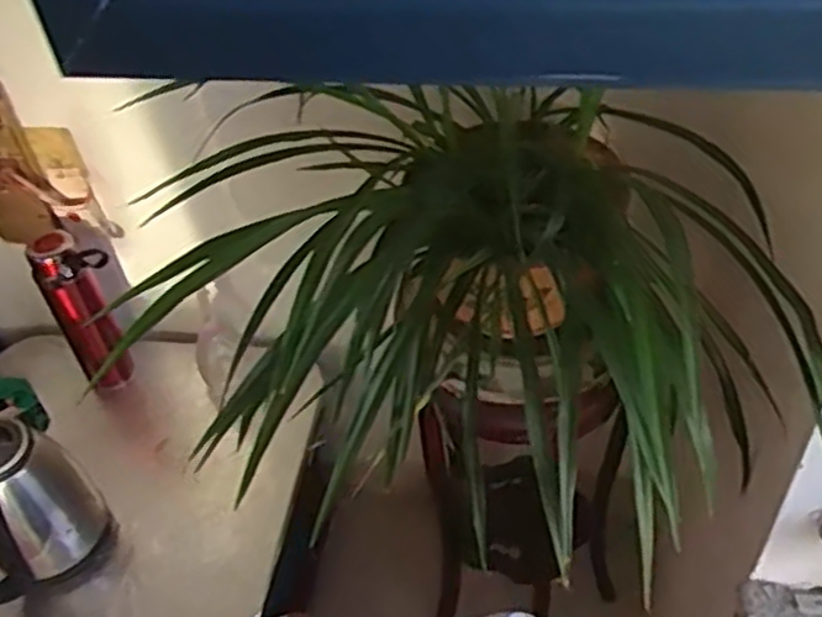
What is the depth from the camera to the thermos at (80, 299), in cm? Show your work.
Edges: (50, 235), (126, 382)
Real size across the view ≈ 25.4 cm
Size in the image = sqrt((126 - 50)^2 + (382 - 235)^2) = 165 px
Focal length ≈ 850 px
Depth = focal length * real size / size in the image = 850 * 25.4 / 165 = 130.8 cm
